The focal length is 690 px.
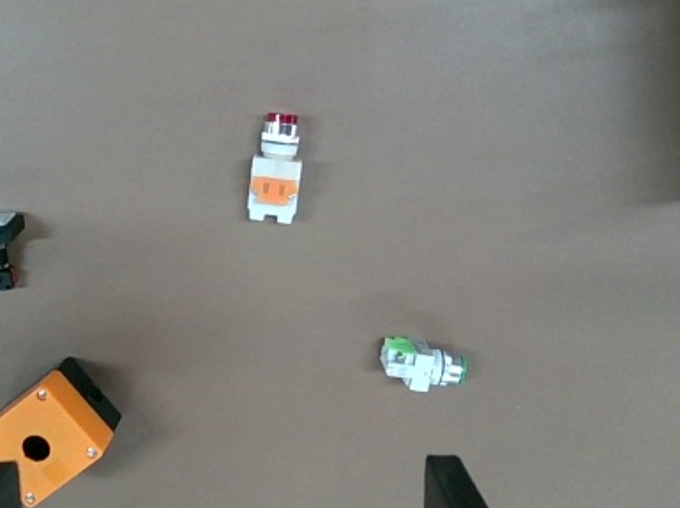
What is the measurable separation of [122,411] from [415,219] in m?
0.292

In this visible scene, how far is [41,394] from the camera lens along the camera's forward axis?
498mm

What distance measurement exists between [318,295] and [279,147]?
128 mm

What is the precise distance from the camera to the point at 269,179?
50.6 cm

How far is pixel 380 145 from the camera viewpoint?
533mm

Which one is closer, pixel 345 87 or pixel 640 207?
pixel 345 87

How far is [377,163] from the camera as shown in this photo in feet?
1.758

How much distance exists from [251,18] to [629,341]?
398 mm

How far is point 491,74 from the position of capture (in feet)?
1.726

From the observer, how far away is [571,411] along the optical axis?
23.48 inches

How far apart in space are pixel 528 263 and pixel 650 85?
0.163m

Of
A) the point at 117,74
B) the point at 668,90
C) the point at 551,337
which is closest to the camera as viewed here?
the point at 117,74

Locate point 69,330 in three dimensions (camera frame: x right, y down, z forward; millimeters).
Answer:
(-223, 64, 550)

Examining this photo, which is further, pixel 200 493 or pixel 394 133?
pixel 200 493

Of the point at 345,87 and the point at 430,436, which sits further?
the point at 430,436

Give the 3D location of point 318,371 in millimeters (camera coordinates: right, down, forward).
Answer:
(-19, 96, 573)

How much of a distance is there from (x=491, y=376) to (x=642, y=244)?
158 millimetres

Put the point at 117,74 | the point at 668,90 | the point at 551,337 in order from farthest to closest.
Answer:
the point at 551,337 > the point at 668,90 > the point at 117,74

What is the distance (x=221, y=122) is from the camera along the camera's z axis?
519mm

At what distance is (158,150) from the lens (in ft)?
1.709

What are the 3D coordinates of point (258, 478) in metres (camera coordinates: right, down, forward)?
(-0.071, 0.193, 0.593)

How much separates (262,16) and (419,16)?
0.118m

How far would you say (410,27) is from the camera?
51.3 cm
